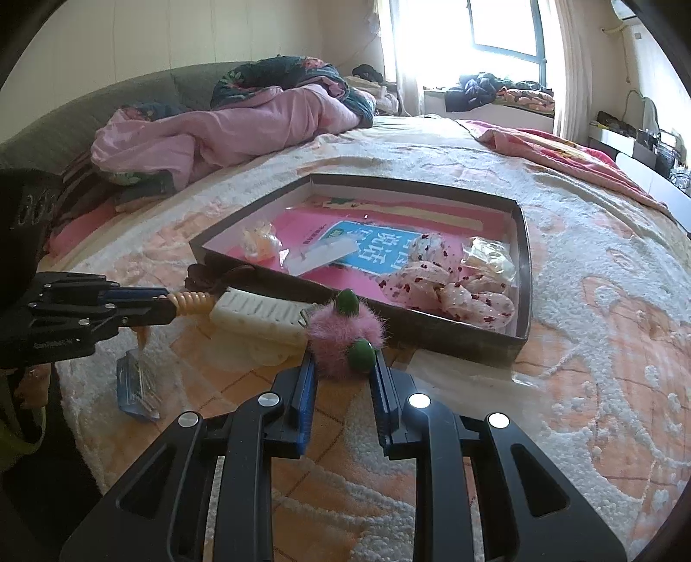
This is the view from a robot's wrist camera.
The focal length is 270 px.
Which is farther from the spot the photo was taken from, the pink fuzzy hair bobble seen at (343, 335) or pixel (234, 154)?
Pixel (234, 154).
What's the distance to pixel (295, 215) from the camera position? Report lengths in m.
Approximately 0.346 m.
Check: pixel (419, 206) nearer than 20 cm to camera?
No.
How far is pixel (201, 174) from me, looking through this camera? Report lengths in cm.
Approximately 67.5 cm.
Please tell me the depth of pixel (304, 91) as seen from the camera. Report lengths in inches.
Approximately 29.3 in.
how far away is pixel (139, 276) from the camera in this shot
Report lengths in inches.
Approximately 10.8 in.
